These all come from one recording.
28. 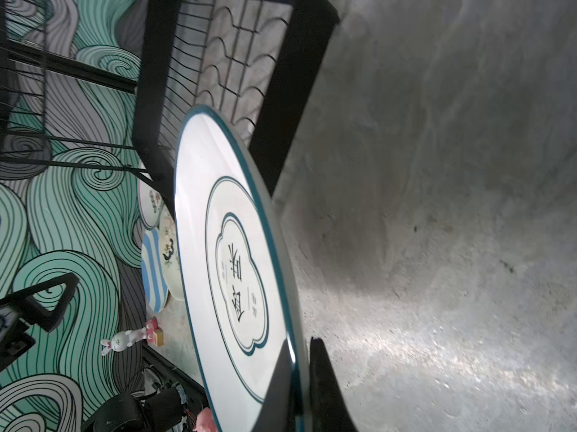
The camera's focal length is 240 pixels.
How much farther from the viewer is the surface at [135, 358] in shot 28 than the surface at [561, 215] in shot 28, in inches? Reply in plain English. The depth of the surface at [135, 358] in shot 28 exceeds that of the surface at [561, 215] in shot 28 by 23.5 inches.
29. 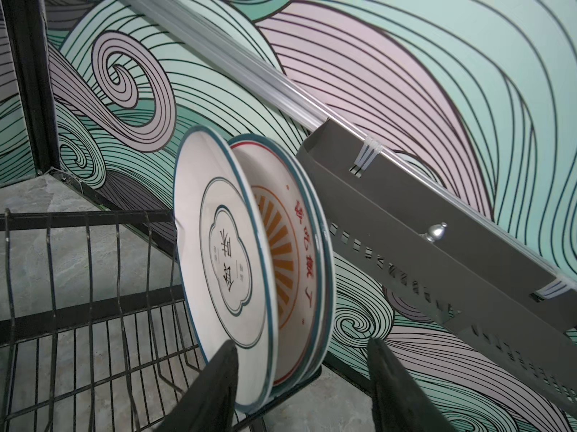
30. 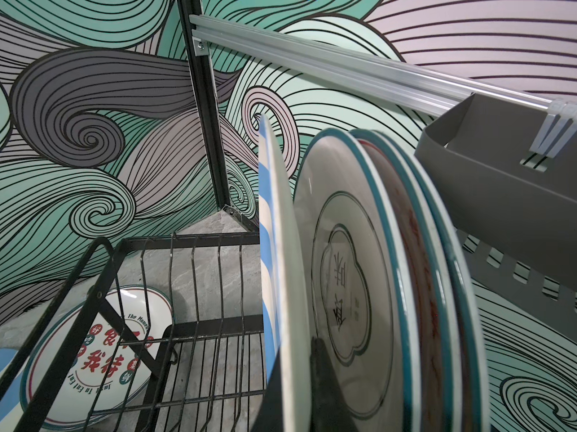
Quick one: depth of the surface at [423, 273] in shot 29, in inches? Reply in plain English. The surface at [423, 273] in shot 29 has a depth from the camera of 7.8 inches.
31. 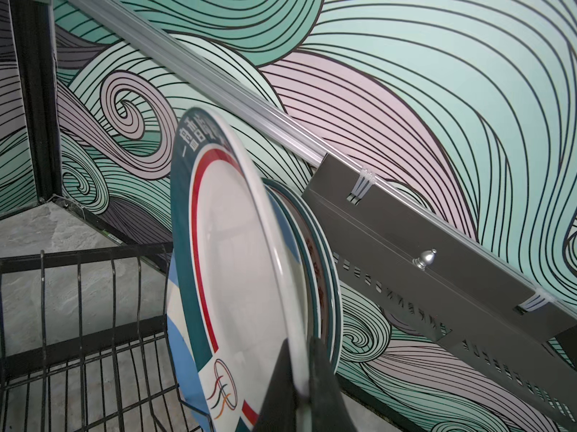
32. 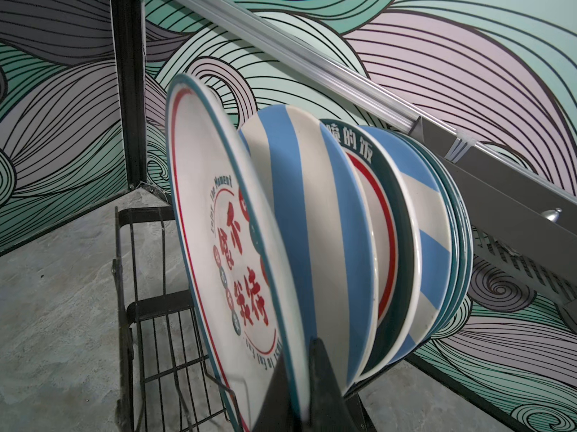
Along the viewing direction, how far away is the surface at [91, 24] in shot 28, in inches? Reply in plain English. As far as I can tell, the surface at [91, 24] in shot 28 is 23.2 inches from the camera.
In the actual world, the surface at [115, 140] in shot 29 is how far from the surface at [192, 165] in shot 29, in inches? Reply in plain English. The distance of the surface at [115, 140] in shot 29 from the surface at [192, 165] in shot 29 is about 14.9 inches.
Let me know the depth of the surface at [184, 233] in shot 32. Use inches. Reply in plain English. The range from the camera to the surface at [184, 233] in shot 32 is 8.6 inches.
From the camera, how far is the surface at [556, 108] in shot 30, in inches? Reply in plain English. In camera coordinates, the surface at [556, 108] in shot 30 has a depth of 6.2 inches.
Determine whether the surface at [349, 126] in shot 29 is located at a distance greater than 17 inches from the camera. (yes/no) no
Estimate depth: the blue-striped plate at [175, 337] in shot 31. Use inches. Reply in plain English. From the lens, the blue-striped plate at [175, 337] in shot 31 is about 9.3 inches away.
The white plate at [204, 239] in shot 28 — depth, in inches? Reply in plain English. The camera depth at the white plate at [204, 239] in shot 28 is 7.6 inches.
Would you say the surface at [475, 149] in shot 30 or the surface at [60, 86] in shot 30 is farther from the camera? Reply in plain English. Comparing how far the surface at [475, 149] in shot 30 and the surface at [60, 86] in shot 30 are from the camera, the farther is the surface at [60, 86] in shot 30.
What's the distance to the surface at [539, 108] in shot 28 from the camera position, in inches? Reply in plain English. The camera sees the surface at [539, 108] in shot 28 at a depth of 5.3 inches.
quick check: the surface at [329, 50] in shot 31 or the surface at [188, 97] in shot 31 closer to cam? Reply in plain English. Of the surface at [188, 97] in shot 31 and the surface at [329, 50] in shot 31, the one nearer the lens is the surface at [329, 50] in shot 31.
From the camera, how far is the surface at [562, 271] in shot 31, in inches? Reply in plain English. The distance from the camera to the surface at [562, 271] in shot 31 is 12.5 inches.
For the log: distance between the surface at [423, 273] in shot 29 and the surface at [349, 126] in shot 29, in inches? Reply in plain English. A straight line from the surface at [423, 273] in shot 29 to the surface at [349, 126] in shot 29 would be 6.9 inches long.
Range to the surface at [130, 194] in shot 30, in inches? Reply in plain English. Looking through the camera, the surface at [130, 194] in shot 30 is about 21.3 inches away.
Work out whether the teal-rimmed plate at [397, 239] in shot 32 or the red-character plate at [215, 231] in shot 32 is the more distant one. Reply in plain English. Of the teal-rimmed plate at [397, 239] in shot 32 and the red-character plate at [215, 231] in shot 32, the more distant from the viewpoint is the red-character plate.
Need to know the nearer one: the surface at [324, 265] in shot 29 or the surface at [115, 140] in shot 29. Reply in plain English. Between the surface at [115, 140] in shot 29 and the surface at [324, 265] in shot 29, the nearer to the camera turns out to be the surface at [324, 265] in shot 29.
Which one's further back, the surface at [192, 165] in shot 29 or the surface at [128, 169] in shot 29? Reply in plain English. Of the surface at [192, 165] in shot 29 and the surface at [128, 169] in shot 29, the more remote from the camera is the surface at [128, 169] in shot 29.
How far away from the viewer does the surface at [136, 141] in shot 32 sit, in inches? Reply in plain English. Seen from the camera, the surface at [136, 141] in shot 32 lies at a depth of 21.9 inches.
